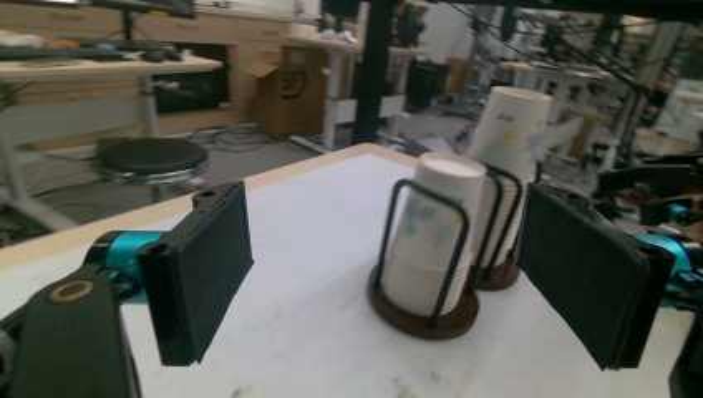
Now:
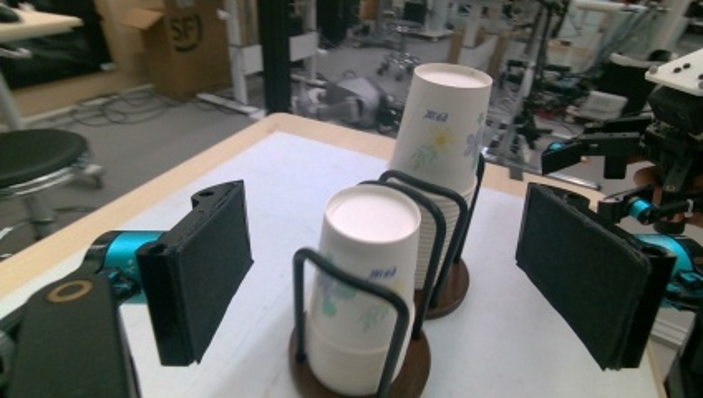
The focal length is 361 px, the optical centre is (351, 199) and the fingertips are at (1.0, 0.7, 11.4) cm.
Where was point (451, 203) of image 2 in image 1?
[511, 182]
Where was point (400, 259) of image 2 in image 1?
[467, 193]
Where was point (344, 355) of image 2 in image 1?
[413, 268]
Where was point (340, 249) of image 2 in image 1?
[427, 179]
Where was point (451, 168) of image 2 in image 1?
[513, 158]
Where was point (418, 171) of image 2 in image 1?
[488, 159]
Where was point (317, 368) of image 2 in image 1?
[390, 290]
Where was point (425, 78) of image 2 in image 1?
[499, 91]
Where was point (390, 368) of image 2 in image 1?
[444, 293]
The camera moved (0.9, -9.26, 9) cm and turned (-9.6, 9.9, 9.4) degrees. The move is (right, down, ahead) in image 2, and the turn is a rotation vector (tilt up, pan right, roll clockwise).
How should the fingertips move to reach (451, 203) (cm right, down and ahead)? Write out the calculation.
Match in image 1: (511, 182)
Lens distortion: small
With the camera's turn undone = (511, 182) rotated by (9.6, -9.9, -9.4) degrees = (435, 103)
Parallax in y = 103 - 203 = -100 px
Pixels from centre = 103 - 199 = -96 px
Depth = (focal length * move down - pixels from centre * move ahead) / parallax = (361 * (-9.26) - (-96) * 9) / (-100) = (-3342.86 - (-864)) / (-100) = -2478.86 / (-100) = 24.8 cm
Right of the camera = (x - centre x) * depth / focal length = (451 - 351) * 24.8 / 361 = 6.9 cm
Down from the camera = (y - centre y) * depth / focal length = (203 - 199) * 24.8 / 361 = 0.3 cm
Offset = (right, down, depth) - fingertips = (6.9, 0.3, 24.8) - (1.0, 0.7, 11.4) = (5.9, -0.4, 13.4) cm
Between the fingers? no
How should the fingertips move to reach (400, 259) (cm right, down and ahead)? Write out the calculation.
Match in image 1: (467, 193)
Lens distortion: small
With the camera's turn undone = (467, 193) rotated by (9.6, -9.9, -9.4) degrees = (396, 120)
Parallax in y = 120 - 259 = -139 px
Pixels from centre = 120 - 199 = -79 px
Depth = (focal length * move down - pixels from centre * move ahead) / parallax = (361 * (-9.26) - (-79) * 9) / (-139) = (-3342.86 - (-711)) / (-139) = -2631.86 / (-139) = 18.9 cm
Right of the camera = (x - centre x) * depth / focal length = (400 - 351) * 18.9 / 361 = 2.6 cm
Down from the camera = (y - centre y) * depth / focal length = (259 - 199) * 18.9 / 361 = 3.1 cm
Offset = (right, down, depth) - fingertips = (2.6, 3.1, 18.9) - (1.0, 0.7, 11.4) = (1.6, 2.4, 7.5) cm
Between the fingers? no
